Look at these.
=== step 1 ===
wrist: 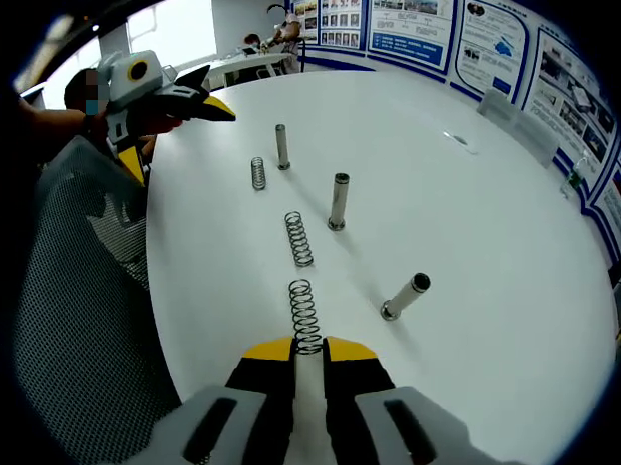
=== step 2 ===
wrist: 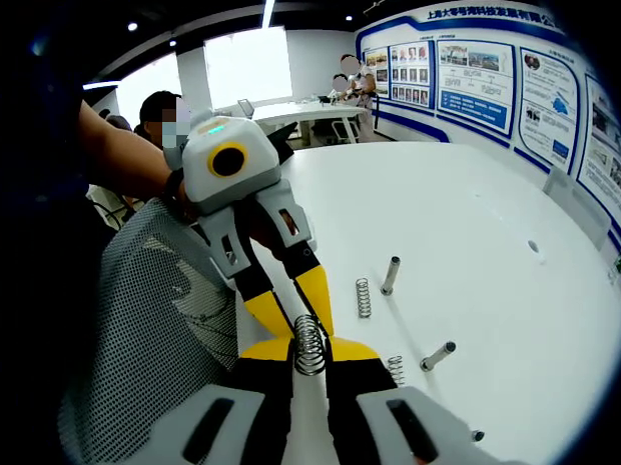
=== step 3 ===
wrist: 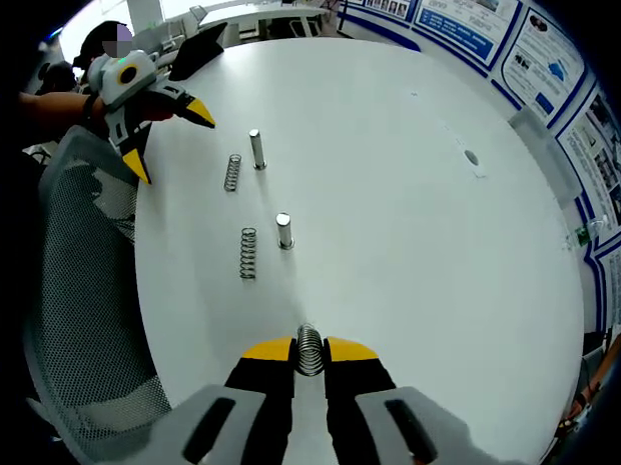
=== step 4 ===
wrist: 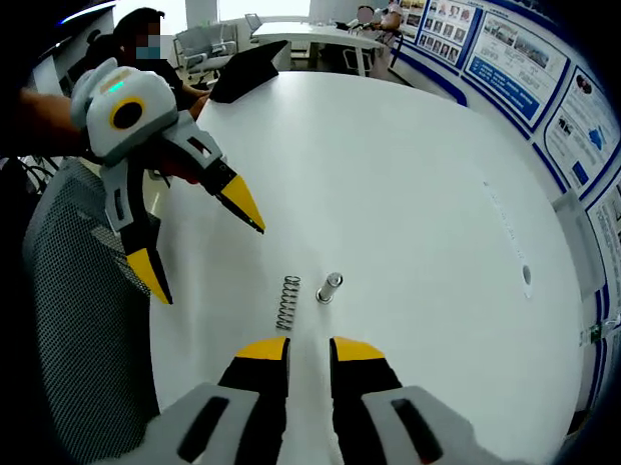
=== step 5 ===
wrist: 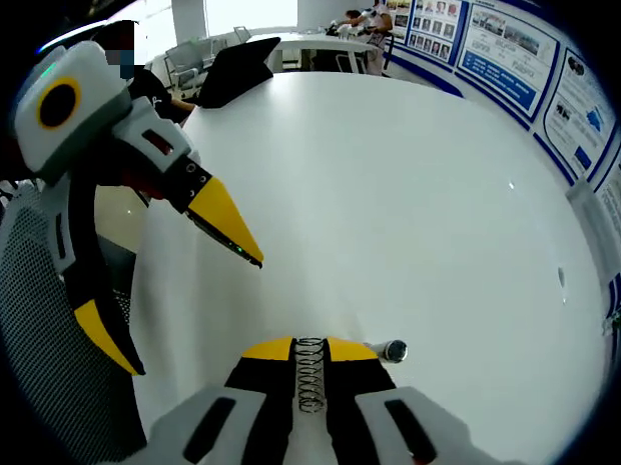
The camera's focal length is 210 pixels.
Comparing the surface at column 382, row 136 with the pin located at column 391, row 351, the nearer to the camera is the pin located at column 391, row 351.
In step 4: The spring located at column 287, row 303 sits 19.7 cm from the camera.
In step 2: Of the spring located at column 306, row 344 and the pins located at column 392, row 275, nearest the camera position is the spring.
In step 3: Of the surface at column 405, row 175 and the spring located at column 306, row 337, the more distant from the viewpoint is the surface at column 405, row 175.
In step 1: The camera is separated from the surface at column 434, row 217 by 21.4 cm.
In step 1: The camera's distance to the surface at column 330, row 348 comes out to 9.7 cm.
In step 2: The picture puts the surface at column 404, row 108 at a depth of 277.0 cm.
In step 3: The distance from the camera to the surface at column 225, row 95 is 33.6 cm.
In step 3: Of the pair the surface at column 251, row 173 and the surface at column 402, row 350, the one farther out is the surface at column 251, row 173.
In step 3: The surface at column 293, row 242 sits 22.6 cm from the camera.
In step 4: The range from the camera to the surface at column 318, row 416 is 14.3 cm.
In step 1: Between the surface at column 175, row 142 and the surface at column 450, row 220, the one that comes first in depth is the surface at column 450, row 220.
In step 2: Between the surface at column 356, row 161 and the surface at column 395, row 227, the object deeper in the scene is the surface at column 356, row 161.
